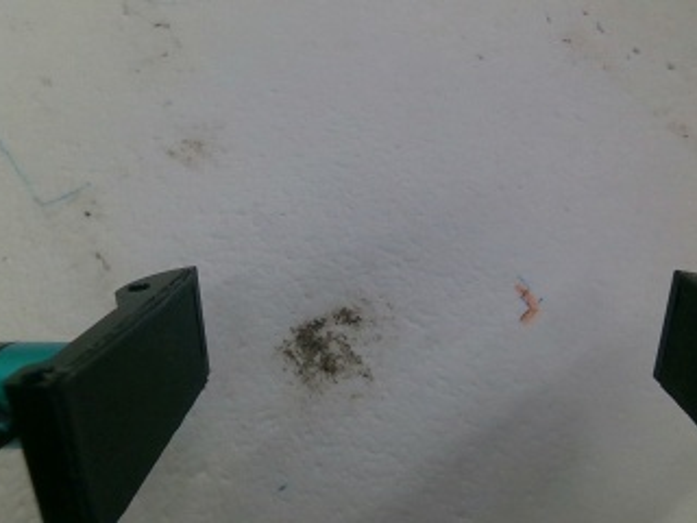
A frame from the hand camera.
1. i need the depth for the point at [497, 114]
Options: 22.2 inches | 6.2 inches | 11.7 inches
6.2 inches
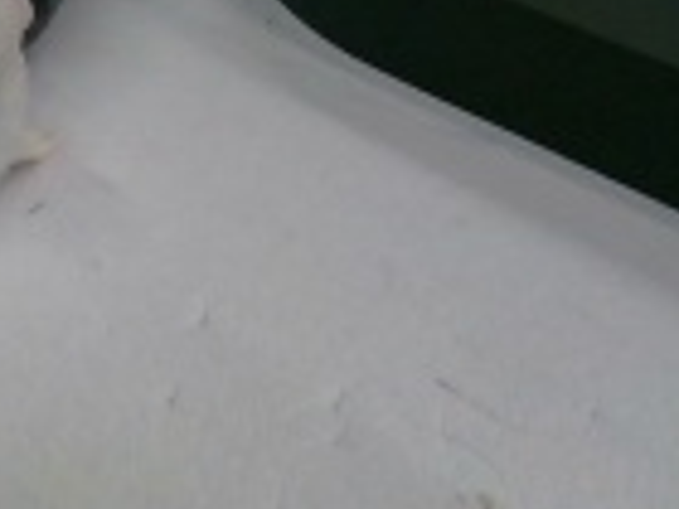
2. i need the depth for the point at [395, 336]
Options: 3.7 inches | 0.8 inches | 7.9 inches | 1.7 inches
7.9 inches
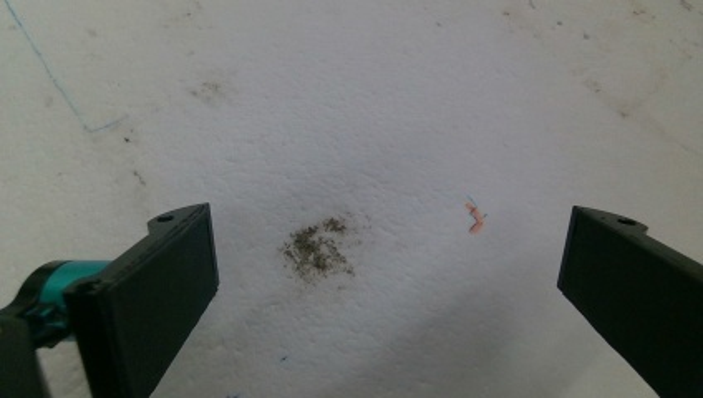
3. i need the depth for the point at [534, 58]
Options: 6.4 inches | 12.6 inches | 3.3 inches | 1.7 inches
6.4 inches
